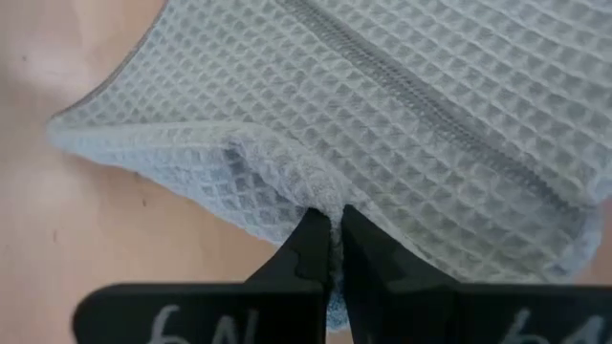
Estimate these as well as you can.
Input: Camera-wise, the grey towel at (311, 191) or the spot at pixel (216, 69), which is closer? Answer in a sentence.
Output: Out of the grey towel at (311, 191) and the spot at pixel (216, 69), closest to the camera is the grey towel at (311, 191).
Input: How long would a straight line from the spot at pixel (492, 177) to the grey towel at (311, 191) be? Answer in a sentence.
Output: The straight-line distance between the spot at pixel (492, 177) and the grey towel at (311, 191) is 6.0 centimetres.
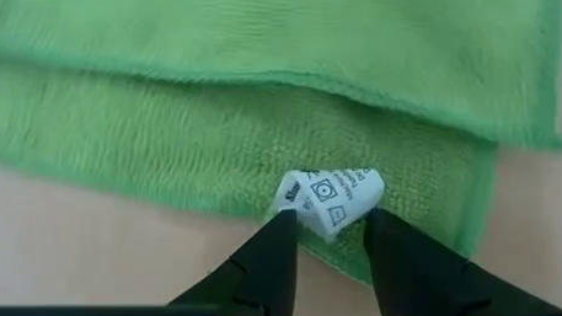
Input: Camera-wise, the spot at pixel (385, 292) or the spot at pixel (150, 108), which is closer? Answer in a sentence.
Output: Out of the spot at pixel (385, 292) and the spot at pixel (150, 108), closest to the camera is the spot at pixel (385, 292).
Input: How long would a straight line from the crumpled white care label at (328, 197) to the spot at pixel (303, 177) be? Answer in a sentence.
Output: The straight-line distance between the crumpled white care label at (328, 197) and the spot at pixel (303, 177) is 0.9 centimetres.
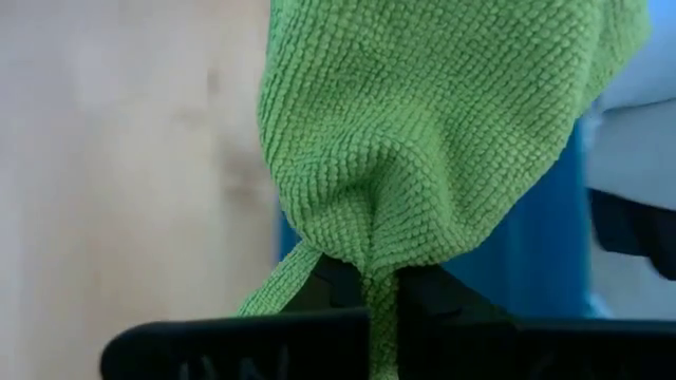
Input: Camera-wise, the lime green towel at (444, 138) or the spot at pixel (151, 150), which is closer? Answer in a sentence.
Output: Out of the lime green towel at (444, 138) and the spot at pixel (151, 150), closest to the camera is the lime green towel at (444, 138).
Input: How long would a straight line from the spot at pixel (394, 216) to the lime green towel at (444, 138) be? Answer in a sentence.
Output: The straight-line distance between the spot at pixel (394, 216) and the lime green towel at (444, 138) is 2.5 centimetres.
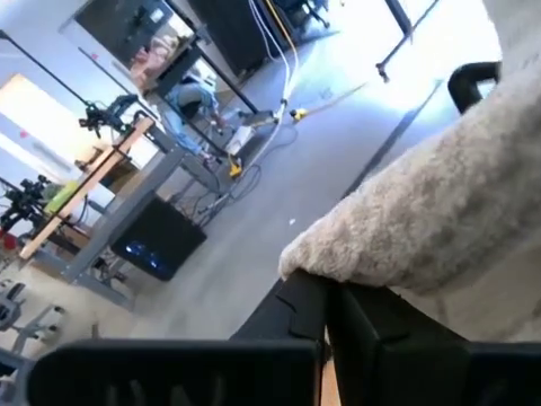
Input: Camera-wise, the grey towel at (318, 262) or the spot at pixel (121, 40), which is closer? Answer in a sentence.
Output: Out of the grey towel at (318, 262) and the spot at pixel (121, 40), closest to the camera is the grey towel at (318, 262).
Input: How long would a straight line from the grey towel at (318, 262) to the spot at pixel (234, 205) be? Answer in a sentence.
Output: The straight-line distance between the grey towel at (318, 262) and the spot at pixel (234, 205) is 273.9 centimetres.
